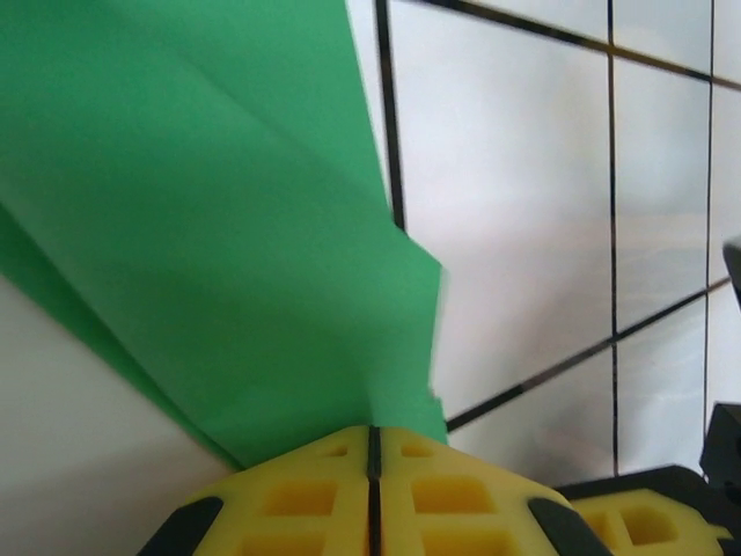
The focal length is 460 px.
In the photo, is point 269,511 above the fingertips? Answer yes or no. No.
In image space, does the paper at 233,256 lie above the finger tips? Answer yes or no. Yes.
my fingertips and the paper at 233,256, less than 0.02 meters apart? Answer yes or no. No.
